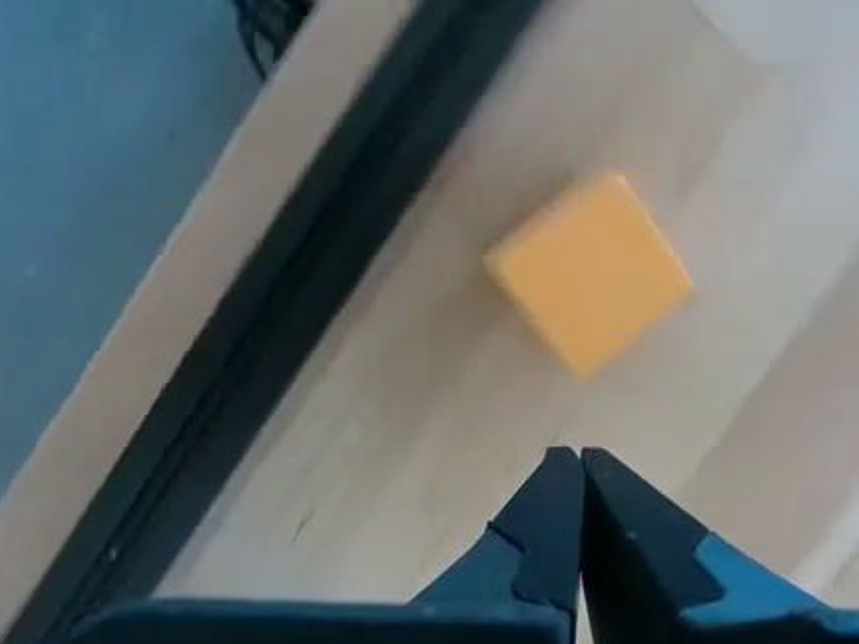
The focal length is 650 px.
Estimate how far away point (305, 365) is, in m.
0.151
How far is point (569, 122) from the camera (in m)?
0.149
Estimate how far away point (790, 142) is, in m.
0.160
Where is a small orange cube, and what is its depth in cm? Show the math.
Pixel: (588, 270)
Opposite edges: (526, 321), (655, 220)
Apparent size = sqrt((655 - 526)**2 + (321 - 220)**2) = 164 px
Actual size ~ 3.3 cm
Distance = focal length * actual size / apparent size = 650 * 3.3 / 164 = 13.1 cm
